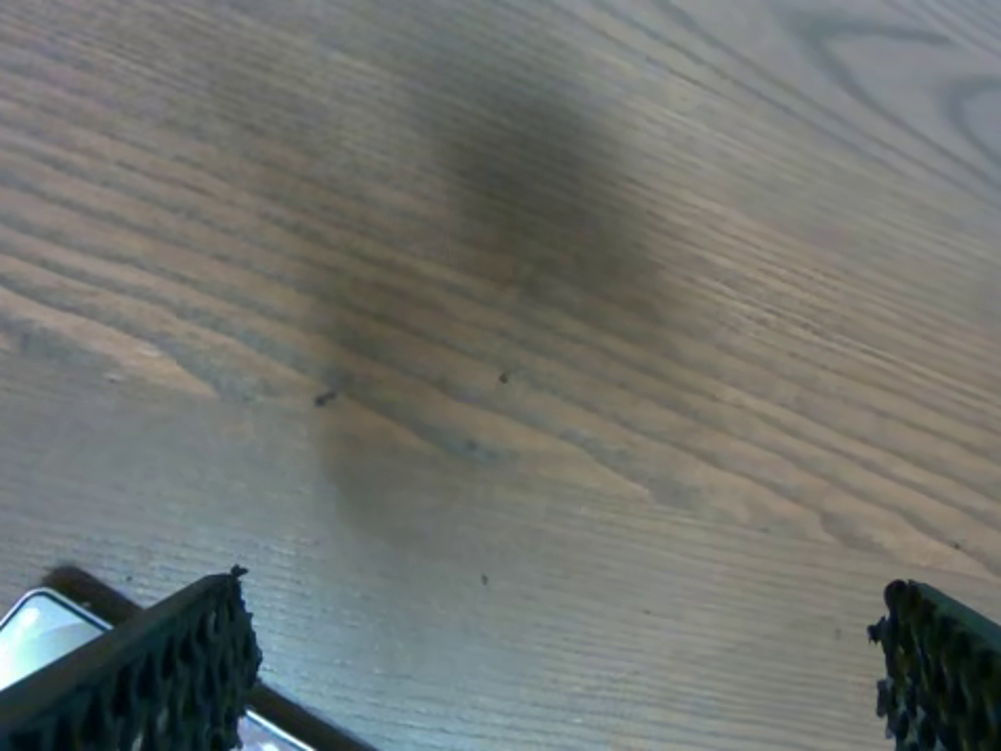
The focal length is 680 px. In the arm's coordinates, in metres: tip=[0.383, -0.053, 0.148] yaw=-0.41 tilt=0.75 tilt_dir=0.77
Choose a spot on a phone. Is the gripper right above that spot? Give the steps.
Phone: at (45, 628)
Spot straight below the gripper: (431, 569)
Error right in the picture ≈ -0.110 m
Error up in the picture ≈ -0.015 m
Picture right, in the arm's axes = (cos(yaw), sin(yaw)) = (cos(-0.41), sin(-0.41)) = (0.917, -0.399)
Picture up, in the arm's axes = (-sin(yaw), cos(yaw)) = (0.399, 0.917)
Move = error right * picture right + error up * picture up = -0.110 * (0.917, -0.399) + (-0.015) * (0.399, 0.917) = (-0.107, 0.030) m
New position = tip + move = (0.383, -0.053) + (-0.107, 0.030) = (0.276, -0.023) m
Distance to move = sqrt((-0.107)^2 + 0.030^2) = 0.111 m
Lined up (within 0.02 m)? 0.111 >= 0.02, so no
